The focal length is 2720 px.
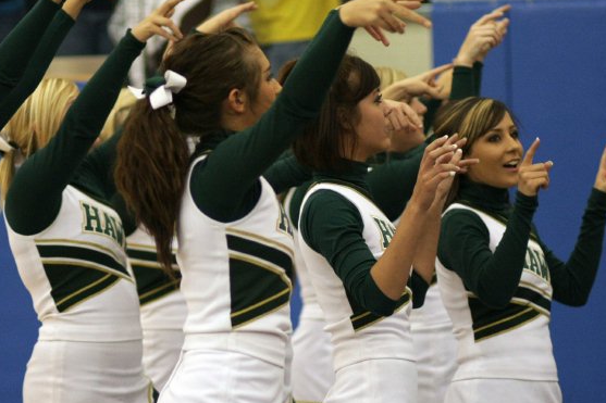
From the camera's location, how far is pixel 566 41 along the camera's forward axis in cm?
1082

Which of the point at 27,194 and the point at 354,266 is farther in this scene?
the point at 27,194

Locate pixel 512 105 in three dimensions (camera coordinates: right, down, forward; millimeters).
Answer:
(835, -381, 10814)

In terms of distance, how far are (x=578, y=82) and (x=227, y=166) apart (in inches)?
232

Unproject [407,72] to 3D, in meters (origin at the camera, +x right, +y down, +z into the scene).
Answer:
(0.41, -0.50, 10.60)

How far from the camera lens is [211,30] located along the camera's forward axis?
6.17 meters

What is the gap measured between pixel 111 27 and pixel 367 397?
18.2ft

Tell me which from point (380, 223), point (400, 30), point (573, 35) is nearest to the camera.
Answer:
point (400, 30)

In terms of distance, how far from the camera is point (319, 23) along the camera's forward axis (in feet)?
35.2

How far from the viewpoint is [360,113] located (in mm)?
6135

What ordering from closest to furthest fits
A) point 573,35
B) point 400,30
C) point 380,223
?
point 400,30, point 380,223, point 573,35

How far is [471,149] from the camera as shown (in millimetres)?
6829

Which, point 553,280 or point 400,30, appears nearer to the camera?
point 400,30

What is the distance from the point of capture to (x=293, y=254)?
18.1 feet

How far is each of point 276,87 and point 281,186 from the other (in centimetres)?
186

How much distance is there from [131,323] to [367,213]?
1.31 m

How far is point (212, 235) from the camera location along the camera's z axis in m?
5.31

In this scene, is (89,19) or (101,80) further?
(89,19)

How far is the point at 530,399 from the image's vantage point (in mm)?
6421

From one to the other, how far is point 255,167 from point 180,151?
473 millimetres

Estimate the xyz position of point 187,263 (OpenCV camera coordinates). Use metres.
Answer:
(-0.23, 0.12, 5.41)

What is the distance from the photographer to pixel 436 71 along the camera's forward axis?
27.1 feet

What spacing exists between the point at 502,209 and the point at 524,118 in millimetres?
4019
